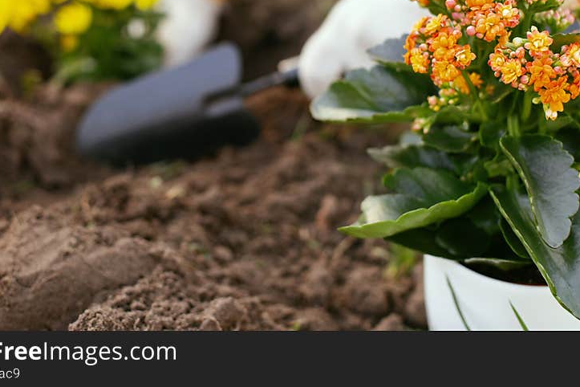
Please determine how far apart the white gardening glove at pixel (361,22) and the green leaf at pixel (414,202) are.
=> 242 millimetres
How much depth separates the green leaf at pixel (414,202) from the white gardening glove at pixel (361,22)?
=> 209 millimetres
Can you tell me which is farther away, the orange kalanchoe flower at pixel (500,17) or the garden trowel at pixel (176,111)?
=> the garden trowel
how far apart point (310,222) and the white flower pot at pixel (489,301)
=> 210 millimetres
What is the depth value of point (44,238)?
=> 680 millimetres
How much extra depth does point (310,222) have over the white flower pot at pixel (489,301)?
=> 185 millimetres
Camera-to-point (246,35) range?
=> 1103 millimetres
